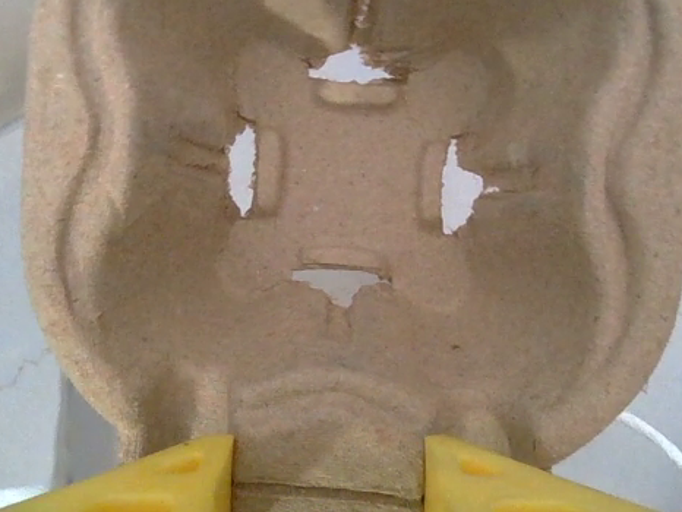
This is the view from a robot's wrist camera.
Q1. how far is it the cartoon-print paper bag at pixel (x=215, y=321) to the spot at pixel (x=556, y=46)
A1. I don't see a cartoon-print paper bag.

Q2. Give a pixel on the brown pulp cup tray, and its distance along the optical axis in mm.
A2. (x=354, y=199), 121 millimetres

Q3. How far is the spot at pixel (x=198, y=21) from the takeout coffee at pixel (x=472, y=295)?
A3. I'd need a view that shows the takeout coffee, and this one doesn't.

